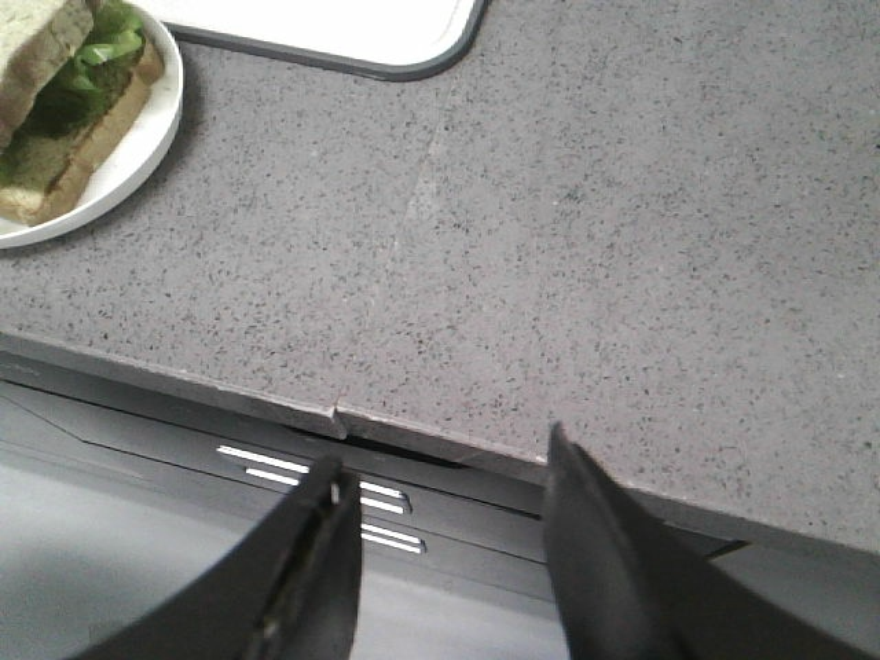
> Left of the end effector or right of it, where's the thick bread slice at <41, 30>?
Left.
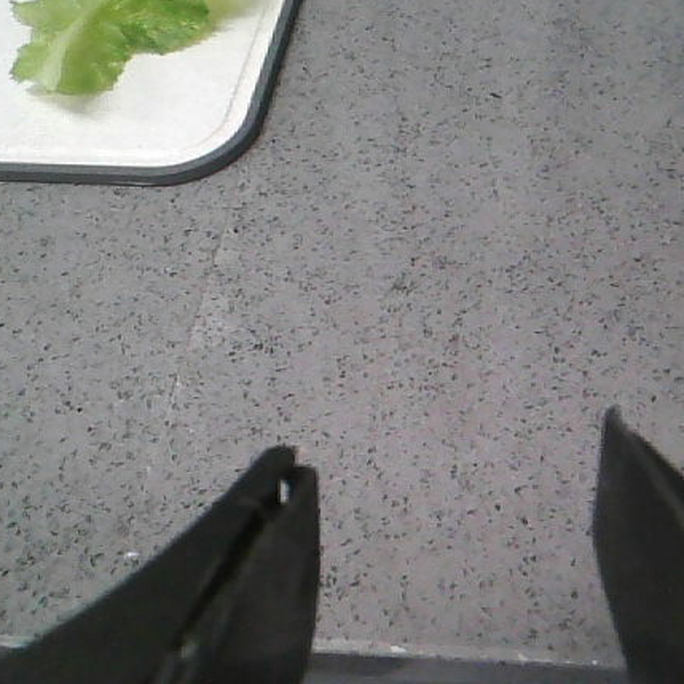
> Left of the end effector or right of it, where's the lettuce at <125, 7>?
Left.
